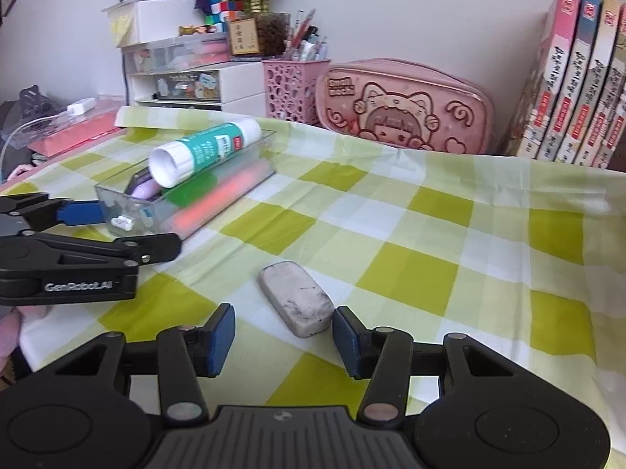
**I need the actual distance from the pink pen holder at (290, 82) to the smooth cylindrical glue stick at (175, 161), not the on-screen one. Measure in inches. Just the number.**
11.7

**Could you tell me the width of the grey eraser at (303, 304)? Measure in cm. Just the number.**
2.6

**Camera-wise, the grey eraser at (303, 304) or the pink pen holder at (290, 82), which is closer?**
grey eraser

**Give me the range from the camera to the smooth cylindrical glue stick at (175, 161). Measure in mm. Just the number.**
211

